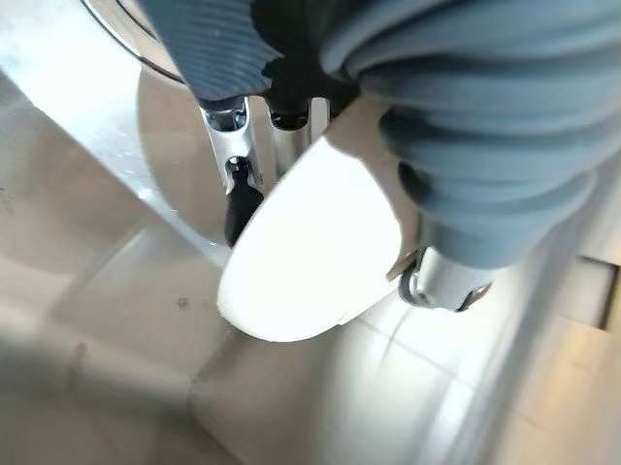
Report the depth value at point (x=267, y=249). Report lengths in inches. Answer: Depth: 3.5 in.
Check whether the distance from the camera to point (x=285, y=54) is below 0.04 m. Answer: No.
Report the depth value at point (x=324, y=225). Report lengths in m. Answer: Looks like 0.087 m.
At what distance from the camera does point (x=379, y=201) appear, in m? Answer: 0.083 m from the camera.
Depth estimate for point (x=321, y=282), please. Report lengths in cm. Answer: 10.0 cm, roughly.
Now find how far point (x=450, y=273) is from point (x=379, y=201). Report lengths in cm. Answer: My estimate is 2.8 cm.
